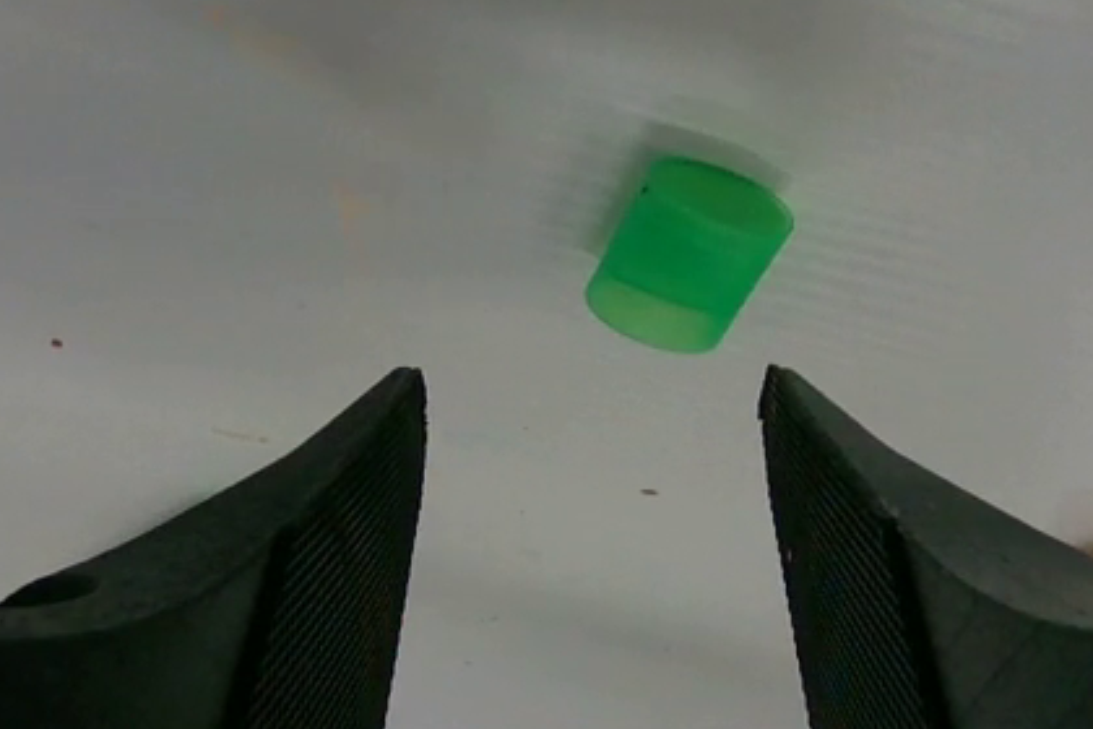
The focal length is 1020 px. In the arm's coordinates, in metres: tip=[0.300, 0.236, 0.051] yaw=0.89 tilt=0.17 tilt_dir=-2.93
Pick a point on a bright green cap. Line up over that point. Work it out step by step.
Bright green cap: pixel (698, 238)
Spot straight below the gripper: (614, 245)
Error right in the picture ≈ 0.013 m
Error up in the picture ≈ 0.006 m
Picture right, in the arm's axes = (cos(yaw), sin(yaw)) = (cos(0.89), sin(0.89)) = (0.629, 0.777)
Picture up, in the arm's axes = (-sin(yaw), cos(yaw)) = (-0.777, 0.629)
Move = error right × picture right + error up × picture up = 0.013 × (0.629, 0.777) + 0.006 × (-0.777, 0.629) = (0.004, 0.014) m
Goal = tip + move = (0.300, 0.236) + (0.004, 0.014) = (0.304, 0.250) m
Distance to move = √(0.004² + 0.014²) = 0.015 m
Already lined up (within 0.02 m)? 0.015 < 0.02, so yes
